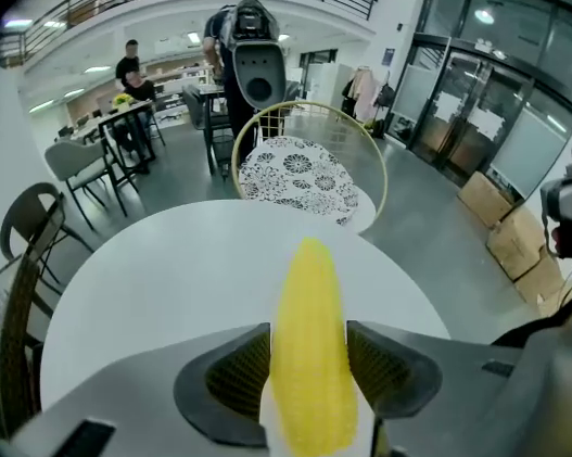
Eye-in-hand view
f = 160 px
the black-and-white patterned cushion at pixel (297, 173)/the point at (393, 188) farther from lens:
the point at (393, 188)
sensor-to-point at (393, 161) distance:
243 cm
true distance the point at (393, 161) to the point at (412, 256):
212 cm
